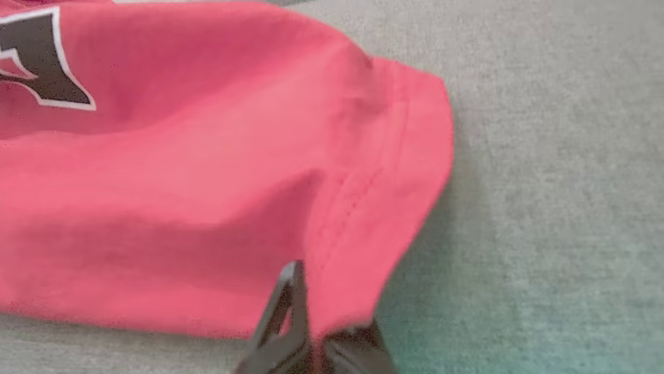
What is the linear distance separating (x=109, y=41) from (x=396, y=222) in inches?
5.15

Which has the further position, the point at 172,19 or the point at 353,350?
the point at 172,19

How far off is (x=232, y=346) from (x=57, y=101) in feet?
0.441

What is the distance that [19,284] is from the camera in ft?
0.438

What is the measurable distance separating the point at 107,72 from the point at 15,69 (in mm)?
38

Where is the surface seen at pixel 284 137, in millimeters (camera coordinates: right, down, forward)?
(-14, -15, 142)

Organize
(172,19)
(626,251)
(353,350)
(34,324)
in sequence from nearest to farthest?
(353,350) < (626,251) < (34,324) < (172,19)

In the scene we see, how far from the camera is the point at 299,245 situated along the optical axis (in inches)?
4.53

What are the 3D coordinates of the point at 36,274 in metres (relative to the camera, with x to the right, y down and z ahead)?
(-0.087, 0.026, 0.133)

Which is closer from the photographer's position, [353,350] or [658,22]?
[353,350]

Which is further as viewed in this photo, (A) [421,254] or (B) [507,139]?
(B) [507,139]

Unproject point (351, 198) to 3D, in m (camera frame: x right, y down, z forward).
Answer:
(0.005, 0.003, 0.114)

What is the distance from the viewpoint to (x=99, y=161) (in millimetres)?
164

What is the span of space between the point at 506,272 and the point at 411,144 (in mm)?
43

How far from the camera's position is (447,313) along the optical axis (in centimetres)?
10.9

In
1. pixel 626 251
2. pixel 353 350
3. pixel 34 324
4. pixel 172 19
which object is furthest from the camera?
pixel 172 19

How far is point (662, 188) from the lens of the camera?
12.4cm

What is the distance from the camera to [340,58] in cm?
15.9

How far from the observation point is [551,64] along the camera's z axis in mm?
173

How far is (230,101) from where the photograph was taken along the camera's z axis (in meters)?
0.171

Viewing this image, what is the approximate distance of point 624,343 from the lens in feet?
0.319

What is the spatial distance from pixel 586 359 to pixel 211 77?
0.147 m
